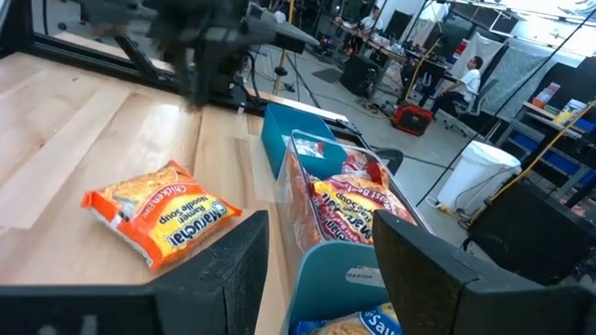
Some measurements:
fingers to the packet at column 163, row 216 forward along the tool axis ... 6.8 in
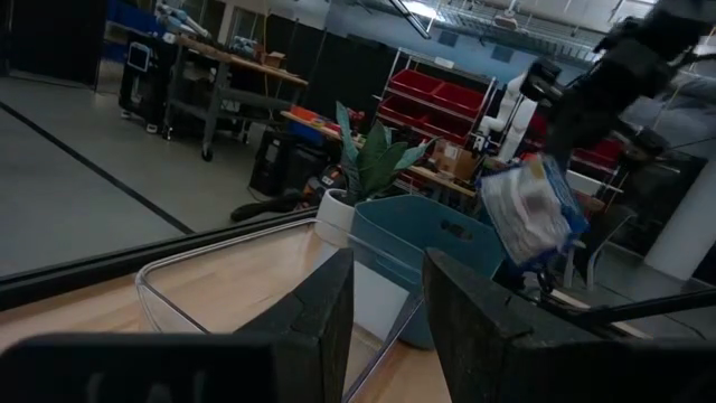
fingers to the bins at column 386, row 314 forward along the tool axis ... 9.5 in
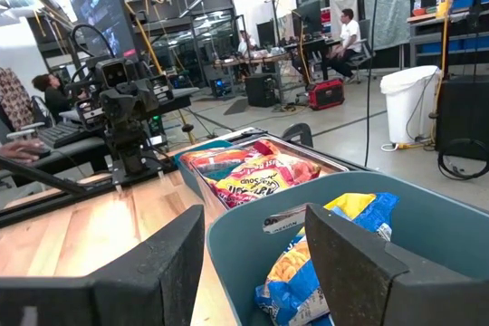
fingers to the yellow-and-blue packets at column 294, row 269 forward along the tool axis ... 2.9 in
